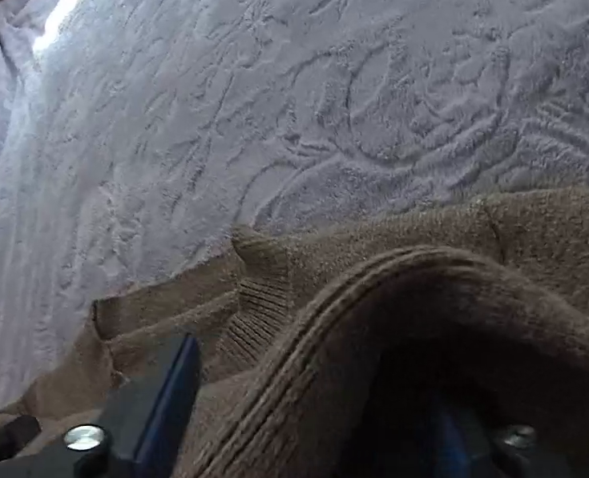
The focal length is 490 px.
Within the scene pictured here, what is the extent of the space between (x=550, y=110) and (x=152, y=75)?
0.924ft

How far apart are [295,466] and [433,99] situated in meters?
0.12

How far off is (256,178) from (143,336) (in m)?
0.10

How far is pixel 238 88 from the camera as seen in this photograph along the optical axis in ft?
0.80

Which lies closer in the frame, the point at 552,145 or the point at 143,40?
the point at 552,145

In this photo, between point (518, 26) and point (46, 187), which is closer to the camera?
point (518, 26)

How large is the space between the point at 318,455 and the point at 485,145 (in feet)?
0.32

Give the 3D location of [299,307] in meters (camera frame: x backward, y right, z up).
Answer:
(-0.167, 0.002, -0.023)

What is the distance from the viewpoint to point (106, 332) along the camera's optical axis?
0.26m

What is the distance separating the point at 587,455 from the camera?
0.08m

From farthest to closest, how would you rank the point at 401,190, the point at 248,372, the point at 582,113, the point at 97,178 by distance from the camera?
the point at 97,178 → the point at 248,372 → the point at 401,190 → the point at 582,113

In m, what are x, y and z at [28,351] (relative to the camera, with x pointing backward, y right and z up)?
(-0.378, -0.232, -0.101)

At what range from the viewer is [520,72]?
0.13m

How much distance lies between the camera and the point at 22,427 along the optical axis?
24.0cm

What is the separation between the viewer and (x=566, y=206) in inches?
4.21

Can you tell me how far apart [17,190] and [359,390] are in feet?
2.04

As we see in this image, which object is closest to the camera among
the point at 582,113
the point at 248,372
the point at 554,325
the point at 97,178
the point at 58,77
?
the point at 554,325

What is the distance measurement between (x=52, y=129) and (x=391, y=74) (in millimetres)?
469

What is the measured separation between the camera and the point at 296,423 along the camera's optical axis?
0.09 meters

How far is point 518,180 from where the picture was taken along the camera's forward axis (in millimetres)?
126

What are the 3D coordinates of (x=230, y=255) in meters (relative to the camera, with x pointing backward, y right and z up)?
(-0.208, -0.027, -0.007)

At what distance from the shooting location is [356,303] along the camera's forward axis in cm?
9.0

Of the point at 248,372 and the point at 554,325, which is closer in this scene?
the point at 554,325
